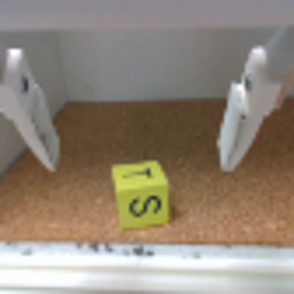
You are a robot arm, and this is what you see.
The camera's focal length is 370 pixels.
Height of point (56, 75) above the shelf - 46 mm.
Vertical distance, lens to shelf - 163 mm.
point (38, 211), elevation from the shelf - 0 mm.
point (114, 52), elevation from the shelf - 68 mm.
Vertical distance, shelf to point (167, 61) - 53 mm.
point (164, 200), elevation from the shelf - 22 mm.
